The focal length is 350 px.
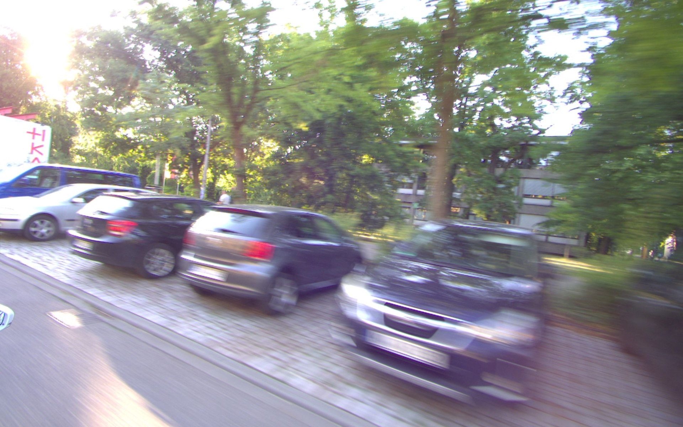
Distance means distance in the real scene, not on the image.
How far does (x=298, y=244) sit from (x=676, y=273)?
426cm

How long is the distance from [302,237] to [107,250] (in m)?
3.13

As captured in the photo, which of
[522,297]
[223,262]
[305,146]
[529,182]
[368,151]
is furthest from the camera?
[529,182]

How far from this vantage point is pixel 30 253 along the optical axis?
707cm

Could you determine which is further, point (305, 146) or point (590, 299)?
point (305, 146)

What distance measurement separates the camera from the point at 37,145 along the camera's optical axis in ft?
56.5

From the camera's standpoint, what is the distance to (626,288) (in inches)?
208

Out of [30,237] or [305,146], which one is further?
[305,146]

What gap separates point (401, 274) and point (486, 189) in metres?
27.2

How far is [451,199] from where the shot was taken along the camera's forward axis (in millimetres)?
35045

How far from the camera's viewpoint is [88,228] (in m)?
5.80

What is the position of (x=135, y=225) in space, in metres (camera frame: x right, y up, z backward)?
(-3.43, -0.03, -5.80)

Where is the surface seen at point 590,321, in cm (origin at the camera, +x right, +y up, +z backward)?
(411, -157, -582)

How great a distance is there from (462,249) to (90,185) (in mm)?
10122

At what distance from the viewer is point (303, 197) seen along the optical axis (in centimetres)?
1965

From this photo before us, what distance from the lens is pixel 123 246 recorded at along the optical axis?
5622 millimetres

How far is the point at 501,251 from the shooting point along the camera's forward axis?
5635mm

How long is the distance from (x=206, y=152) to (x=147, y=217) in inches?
876

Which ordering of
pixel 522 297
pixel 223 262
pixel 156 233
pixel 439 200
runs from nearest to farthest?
1. pixel 522 297
2. pixel 223 262
3. pixel 156 233
4. pixel 439 200

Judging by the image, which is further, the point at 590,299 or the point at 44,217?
the point at 44,217

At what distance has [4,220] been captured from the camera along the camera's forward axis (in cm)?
794

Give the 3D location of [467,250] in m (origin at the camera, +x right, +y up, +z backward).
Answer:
(1.85, -0.39, -5.20)

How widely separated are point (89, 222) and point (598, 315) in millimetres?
8655
